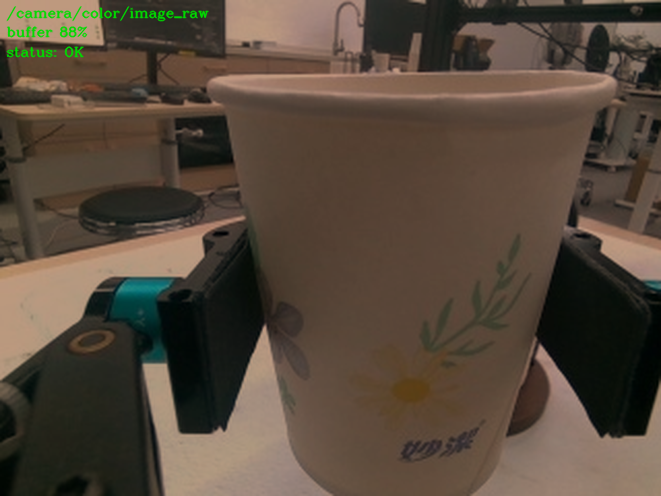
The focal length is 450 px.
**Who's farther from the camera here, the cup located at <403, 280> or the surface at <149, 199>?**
the surface at <149, 199>

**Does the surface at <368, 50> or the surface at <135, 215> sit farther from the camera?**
the surface at <368, 50>

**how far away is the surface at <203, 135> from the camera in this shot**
2.70 metres

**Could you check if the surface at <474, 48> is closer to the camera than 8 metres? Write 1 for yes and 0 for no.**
1

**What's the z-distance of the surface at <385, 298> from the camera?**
0.07 metres

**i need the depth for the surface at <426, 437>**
0.08 metres

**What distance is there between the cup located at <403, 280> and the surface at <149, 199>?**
1.31 metres

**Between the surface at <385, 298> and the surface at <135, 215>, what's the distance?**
1.19 metres

